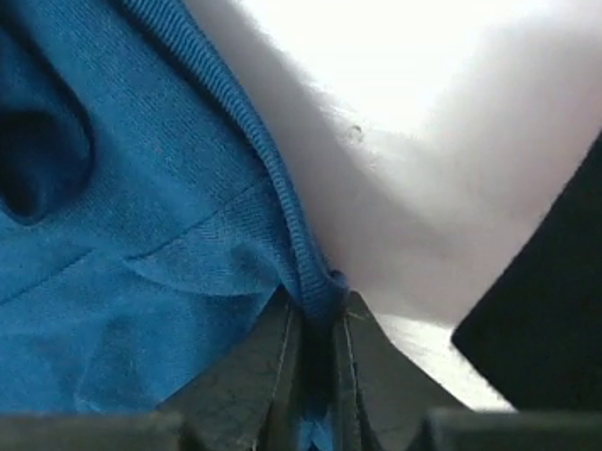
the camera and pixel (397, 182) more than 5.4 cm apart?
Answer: yes
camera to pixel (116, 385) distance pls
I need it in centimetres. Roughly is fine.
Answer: 18 cm from the camera.
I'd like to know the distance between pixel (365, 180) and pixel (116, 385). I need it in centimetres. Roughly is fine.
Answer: approx 9 cm
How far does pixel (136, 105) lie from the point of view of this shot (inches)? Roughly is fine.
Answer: Maybe 5 in.
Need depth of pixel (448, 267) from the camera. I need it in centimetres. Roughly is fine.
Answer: 14 cm, roughly.
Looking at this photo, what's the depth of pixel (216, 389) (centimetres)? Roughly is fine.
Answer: It's roughly 9 cm from the lens.
